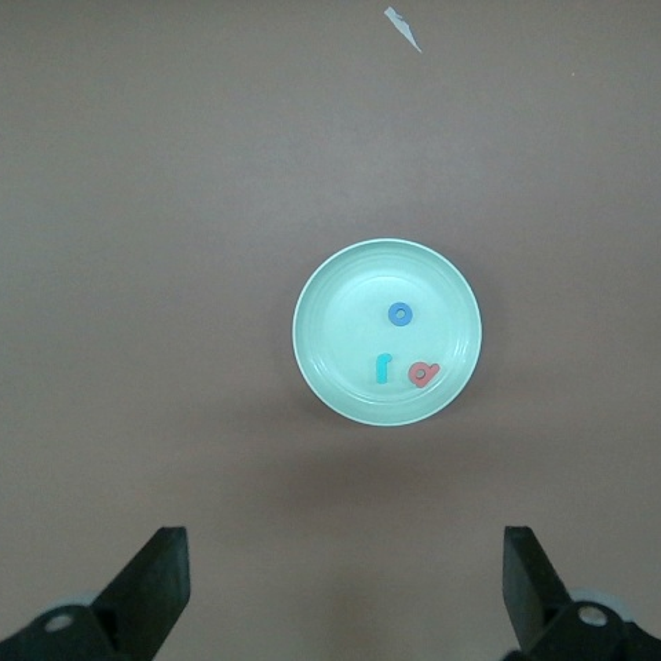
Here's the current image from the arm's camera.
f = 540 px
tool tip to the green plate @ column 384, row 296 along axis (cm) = 41.6
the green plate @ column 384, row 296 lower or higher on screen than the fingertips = higher
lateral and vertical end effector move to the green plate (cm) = 1.3 right; 6.9 up
